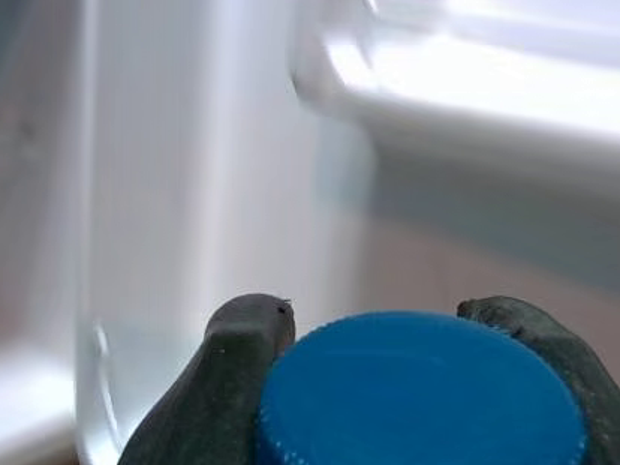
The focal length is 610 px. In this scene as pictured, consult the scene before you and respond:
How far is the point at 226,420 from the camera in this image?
62 mm

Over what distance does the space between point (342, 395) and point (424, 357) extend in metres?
0.01

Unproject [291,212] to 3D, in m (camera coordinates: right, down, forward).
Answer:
(-0.010, -0.011, 0.327)

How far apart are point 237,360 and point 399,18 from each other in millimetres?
226

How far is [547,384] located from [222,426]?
3.4cm

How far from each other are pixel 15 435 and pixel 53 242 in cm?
13.7

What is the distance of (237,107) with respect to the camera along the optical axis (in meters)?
0.34

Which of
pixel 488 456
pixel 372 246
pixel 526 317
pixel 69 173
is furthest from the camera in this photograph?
pixel 69 173

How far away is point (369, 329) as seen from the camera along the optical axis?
0.230ft

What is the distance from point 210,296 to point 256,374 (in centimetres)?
30.6

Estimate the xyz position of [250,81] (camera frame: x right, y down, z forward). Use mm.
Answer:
(-32, -82, 334)

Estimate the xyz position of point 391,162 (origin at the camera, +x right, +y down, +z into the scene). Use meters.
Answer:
(0.038, -0.032, 0.278)

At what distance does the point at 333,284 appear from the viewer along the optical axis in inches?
12.40

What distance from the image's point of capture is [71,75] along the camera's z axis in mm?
418

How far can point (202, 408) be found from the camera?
6.4cm

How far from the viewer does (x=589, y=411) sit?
0.207ft

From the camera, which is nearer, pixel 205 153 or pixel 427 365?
pixel 427 365

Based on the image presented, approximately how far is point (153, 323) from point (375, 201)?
0.534 feet

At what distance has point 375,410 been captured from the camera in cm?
6.0

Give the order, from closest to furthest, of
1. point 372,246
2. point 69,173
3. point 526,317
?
point 526,317 → point 372,246 → point 69,173

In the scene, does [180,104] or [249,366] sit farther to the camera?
[180,104]

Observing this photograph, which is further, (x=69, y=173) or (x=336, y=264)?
(x=69, y=173)

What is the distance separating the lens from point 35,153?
0.46 metres
